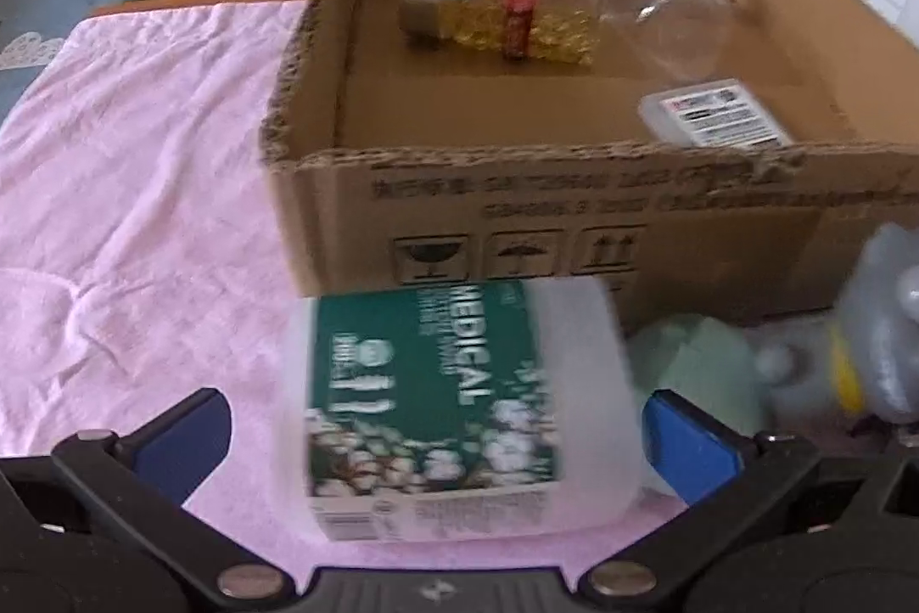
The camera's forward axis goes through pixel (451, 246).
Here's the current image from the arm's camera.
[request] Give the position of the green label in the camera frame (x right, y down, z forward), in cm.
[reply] (-0.2, 3.1, 14.3)
